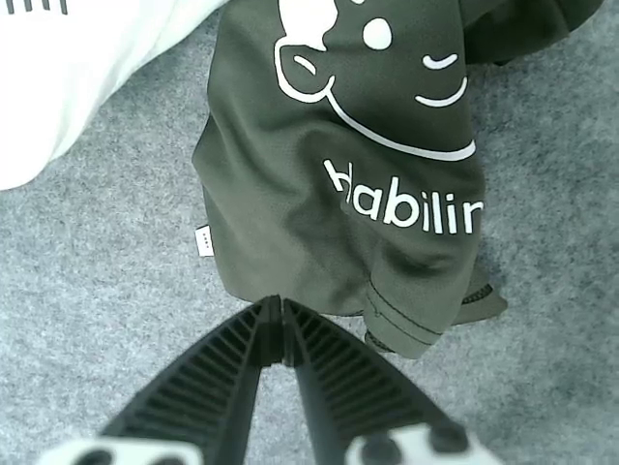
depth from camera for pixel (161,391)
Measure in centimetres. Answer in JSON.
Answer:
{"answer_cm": 9.0}
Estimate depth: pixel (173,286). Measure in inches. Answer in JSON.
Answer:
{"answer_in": 7.6}
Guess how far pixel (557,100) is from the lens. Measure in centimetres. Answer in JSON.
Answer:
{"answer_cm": 17.2}
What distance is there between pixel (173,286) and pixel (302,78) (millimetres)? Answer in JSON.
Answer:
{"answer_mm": 103}
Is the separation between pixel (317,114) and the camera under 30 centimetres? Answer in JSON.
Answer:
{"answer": true}
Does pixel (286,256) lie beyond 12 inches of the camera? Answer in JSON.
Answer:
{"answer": false}
